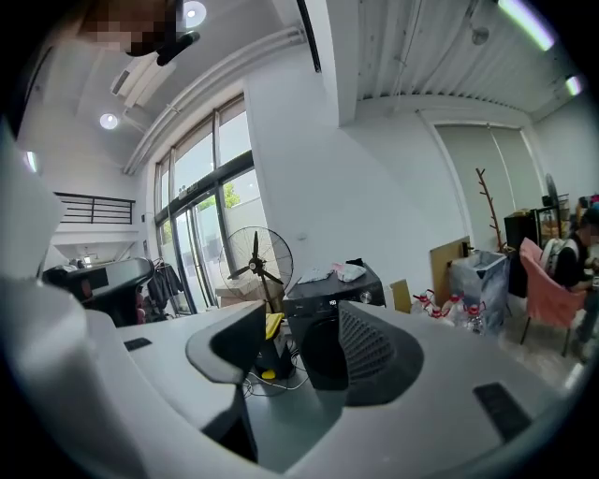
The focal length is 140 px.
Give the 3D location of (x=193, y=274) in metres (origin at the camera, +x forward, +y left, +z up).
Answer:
(2.958, 2.666, -0.954)

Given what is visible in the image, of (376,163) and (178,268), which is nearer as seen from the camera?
(376,163)

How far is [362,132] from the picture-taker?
1.592 meters

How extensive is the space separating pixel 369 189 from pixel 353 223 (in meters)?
0.476

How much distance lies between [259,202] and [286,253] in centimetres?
123.1

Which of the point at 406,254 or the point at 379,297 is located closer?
the point at 379,297

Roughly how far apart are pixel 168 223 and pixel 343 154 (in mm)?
4563

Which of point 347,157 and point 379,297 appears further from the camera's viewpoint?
point 347,157

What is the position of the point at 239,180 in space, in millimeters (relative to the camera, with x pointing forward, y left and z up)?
(2553, 1212, 1110)

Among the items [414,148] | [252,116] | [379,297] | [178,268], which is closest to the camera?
[379,297]

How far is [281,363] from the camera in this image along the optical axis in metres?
1.122

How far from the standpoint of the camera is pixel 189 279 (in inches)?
118.87

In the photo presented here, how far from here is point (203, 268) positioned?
9.192ft

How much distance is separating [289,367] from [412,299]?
5.573 ft

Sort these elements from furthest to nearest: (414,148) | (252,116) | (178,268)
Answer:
(178,268) > (252,116) > (414,148)

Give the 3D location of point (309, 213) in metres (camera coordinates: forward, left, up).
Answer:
(1.824, -0.114, 0.294)

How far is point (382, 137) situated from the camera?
1.534 metres

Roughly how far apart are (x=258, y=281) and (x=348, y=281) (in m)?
1.440

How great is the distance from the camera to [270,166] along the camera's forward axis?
193.9 cm

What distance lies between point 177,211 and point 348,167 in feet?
13.822

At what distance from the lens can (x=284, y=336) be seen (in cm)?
141.8

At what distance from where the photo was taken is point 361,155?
1.623 metres

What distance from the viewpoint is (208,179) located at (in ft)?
8.703
